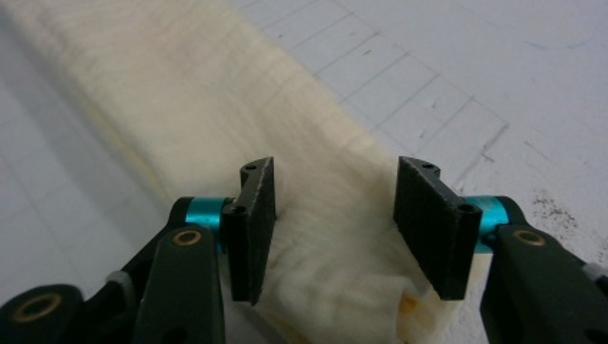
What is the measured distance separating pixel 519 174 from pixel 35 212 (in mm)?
183

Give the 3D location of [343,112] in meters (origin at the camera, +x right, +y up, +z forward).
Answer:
(0.017, 0.026, 0.135)

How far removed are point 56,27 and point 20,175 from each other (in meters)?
0.065

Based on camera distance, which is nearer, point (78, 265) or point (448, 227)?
point (448, 227)

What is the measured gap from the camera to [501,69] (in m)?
0.158

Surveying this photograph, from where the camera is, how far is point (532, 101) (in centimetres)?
15.0

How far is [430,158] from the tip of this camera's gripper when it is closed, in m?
0.048

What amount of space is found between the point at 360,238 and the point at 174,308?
5.6 centimetres

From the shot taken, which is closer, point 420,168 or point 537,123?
point 420,168

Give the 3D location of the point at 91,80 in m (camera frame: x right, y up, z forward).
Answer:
(-0.086, 0.037, 0.126)

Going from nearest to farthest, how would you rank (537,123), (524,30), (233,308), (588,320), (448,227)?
1. (588,320)
2. (448,227)
3. (233,308)
4. (537,123)
5. (524,30)

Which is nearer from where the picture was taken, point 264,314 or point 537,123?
point 264,314

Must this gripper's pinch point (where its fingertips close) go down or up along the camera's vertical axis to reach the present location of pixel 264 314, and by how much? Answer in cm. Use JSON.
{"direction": "down", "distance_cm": 3.3}

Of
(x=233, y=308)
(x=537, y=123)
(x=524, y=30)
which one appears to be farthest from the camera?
(x=524, y=30)

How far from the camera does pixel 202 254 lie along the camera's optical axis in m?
0.058

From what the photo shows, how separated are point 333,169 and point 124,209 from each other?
74 mm

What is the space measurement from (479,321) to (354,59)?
0.394 ft

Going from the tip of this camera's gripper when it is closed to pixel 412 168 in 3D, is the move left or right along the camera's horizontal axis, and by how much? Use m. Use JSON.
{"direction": "right", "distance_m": 0.021}

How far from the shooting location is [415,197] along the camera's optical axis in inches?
3.33

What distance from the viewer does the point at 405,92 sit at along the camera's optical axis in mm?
145

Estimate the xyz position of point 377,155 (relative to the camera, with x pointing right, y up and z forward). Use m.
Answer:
(0.024, 0.005, 0.100)

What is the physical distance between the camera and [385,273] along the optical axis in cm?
8.4

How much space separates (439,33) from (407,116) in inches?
2.53

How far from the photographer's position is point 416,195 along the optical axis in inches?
3.31

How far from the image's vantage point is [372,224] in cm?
9.2

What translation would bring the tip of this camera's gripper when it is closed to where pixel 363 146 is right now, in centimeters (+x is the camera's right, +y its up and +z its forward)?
(1.0, 1.4, -1.2)

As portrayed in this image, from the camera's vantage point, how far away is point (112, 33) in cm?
13.4
